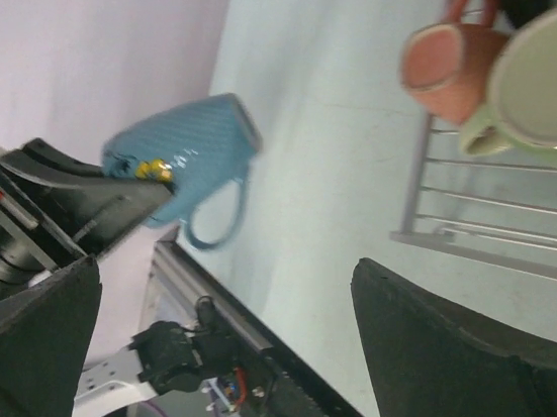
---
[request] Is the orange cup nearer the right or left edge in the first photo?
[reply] right
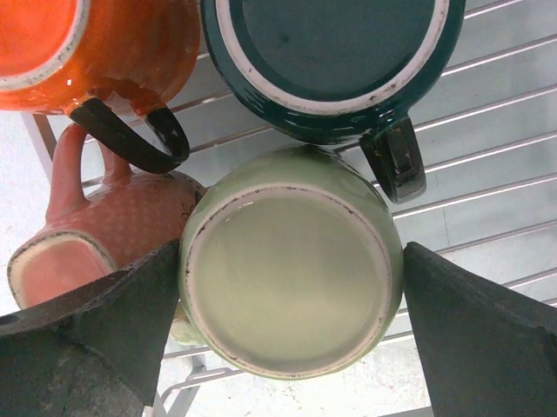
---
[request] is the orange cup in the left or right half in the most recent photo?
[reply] left
